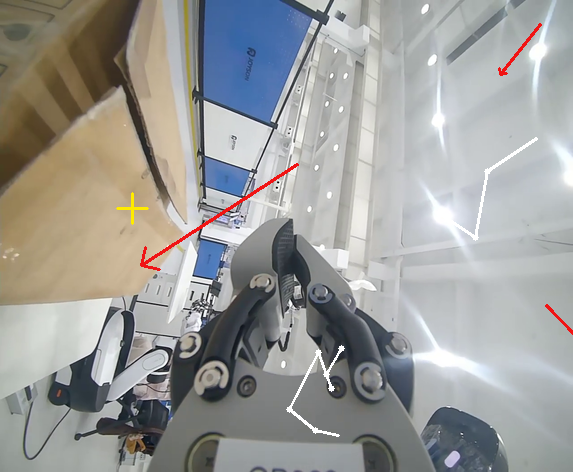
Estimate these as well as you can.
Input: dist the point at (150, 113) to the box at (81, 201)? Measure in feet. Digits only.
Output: 0.3
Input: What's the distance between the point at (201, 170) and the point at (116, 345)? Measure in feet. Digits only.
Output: 12.3
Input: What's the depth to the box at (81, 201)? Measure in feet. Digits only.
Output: 0.4
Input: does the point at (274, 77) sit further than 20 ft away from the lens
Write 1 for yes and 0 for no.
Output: 0
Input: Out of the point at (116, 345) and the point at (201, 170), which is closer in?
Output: point at (116, 345)
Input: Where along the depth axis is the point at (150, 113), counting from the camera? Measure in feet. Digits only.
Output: 0.5
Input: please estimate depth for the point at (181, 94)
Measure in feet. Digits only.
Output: 7.4
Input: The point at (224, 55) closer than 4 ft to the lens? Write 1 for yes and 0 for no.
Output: 0
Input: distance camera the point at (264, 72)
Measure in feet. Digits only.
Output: 7.3
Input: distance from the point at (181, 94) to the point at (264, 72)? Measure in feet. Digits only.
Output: 3.1
